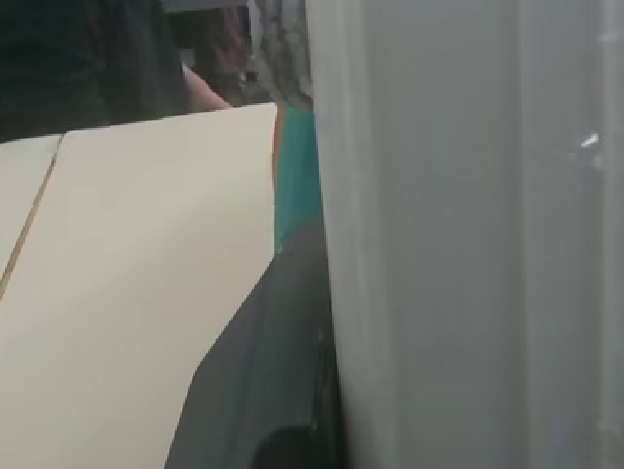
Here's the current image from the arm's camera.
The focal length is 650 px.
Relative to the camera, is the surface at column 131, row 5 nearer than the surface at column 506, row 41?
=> No
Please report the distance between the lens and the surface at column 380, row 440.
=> 2.4 in
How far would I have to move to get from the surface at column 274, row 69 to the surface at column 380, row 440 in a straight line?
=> 1.6 in
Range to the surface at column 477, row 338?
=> 2.3 in
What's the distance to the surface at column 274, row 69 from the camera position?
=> 2.8 in
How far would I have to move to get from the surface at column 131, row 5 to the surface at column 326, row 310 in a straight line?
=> 35.8 in
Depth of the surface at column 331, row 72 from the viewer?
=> 2.3 in
